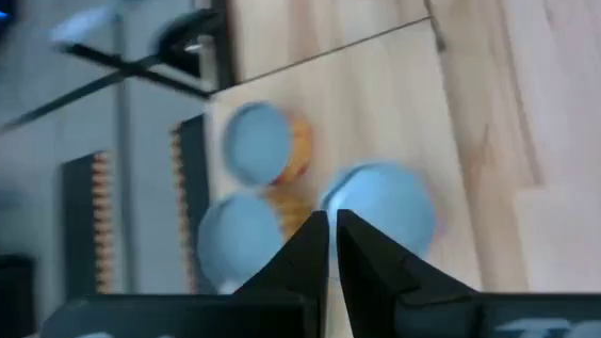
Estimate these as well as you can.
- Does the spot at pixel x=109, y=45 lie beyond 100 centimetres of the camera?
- yes
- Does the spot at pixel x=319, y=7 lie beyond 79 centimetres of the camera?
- no
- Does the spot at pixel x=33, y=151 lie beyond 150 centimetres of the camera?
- yes
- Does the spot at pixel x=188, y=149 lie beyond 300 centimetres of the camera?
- no
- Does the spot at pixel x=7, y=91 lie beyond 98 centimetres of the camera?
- yes
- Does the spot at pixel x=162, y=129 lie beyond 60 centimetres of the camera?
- yes
